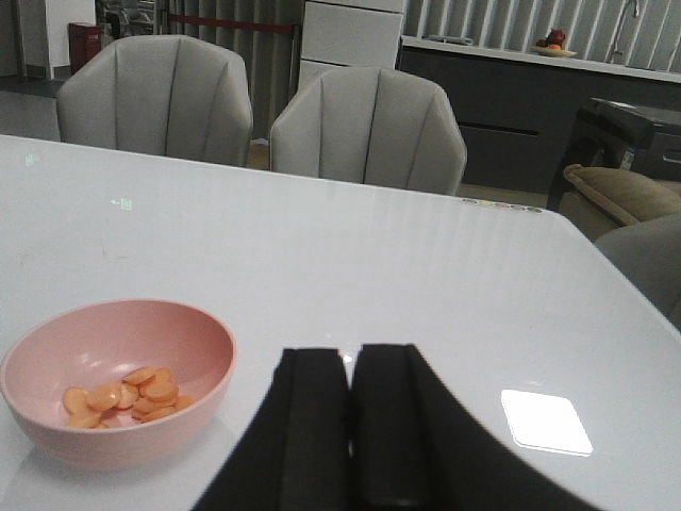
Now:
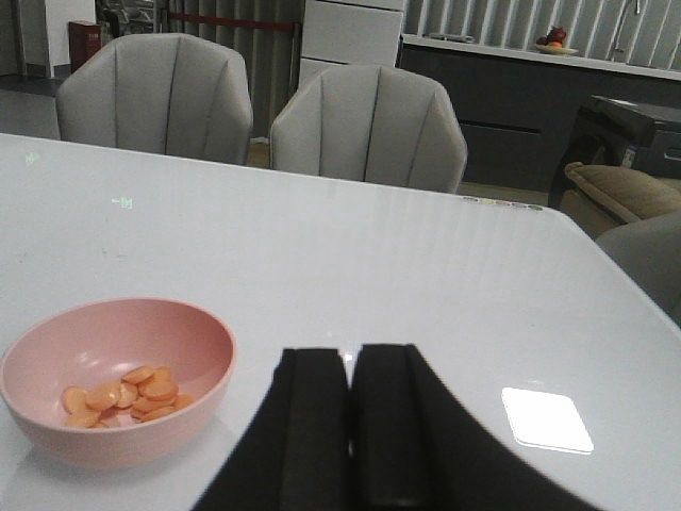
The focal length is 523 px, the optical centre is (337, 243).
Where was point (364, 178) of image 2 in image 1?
[363, 180]
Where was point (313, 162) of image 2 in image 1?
[312, 164]
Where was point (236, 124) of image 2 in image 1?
[236, 125]
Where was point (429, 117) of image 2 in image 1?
[428, 119]
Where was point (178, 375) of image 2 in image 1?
[178, 376]
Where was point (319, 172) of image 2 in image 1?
[319, 174]
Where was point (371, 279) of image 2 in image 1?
[371, 280]
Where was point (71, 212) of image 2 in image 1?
[72, 213]
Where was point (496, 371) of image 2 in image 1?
[495, 372]
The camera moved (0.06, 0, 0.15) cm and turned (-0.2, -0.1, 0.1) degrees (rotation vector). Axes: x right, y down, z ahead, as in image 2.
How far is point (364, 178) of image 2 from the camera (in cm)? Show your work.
In image 1: (363, 180)
Lens distortion: small
Without the rotation = (363, 180) rotated by (0.2, 0.1, -0.1) degrees = (364, 178)
Parallax in x = 364 - 364 = 0 px, too small to triangulate
Depth by eye: about 134.9 cm
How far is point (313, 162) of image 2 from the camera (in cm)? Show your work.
In image 1: (312, 164)
Lens distortion: small
Without the rotation = (312, 164) rotated by (0.2, 0.1, -0.1) degrees = (313, 162)
Parallax in x = 313 - 313 = 0 px, too small to triangulate
Depth by eye: about 129.9 cm
